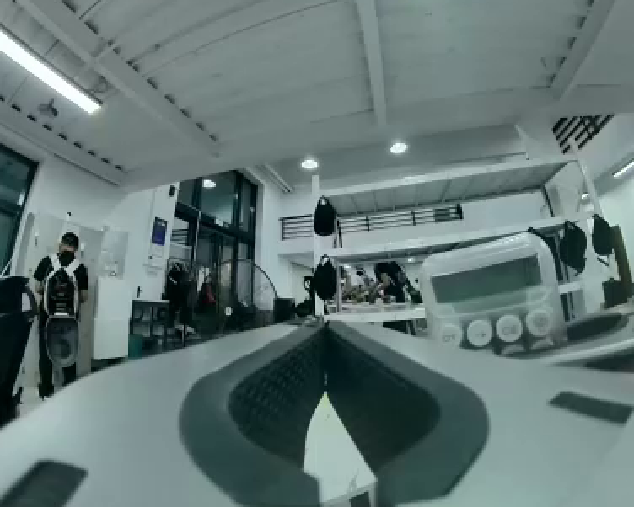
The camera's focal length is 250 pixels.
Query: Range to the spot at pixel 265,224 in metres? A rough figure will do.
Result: 7.6
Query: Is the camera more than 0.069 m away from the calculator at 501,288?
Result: yes
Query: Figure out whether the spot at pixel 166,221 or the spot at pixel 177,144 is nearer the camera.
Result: spot at pixel 177,144
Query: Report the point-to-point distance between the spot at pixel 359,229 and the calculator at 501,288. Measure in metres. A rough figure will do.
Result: 7.6
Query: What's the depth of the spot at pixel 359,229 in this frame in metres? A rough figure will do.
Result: 7.7
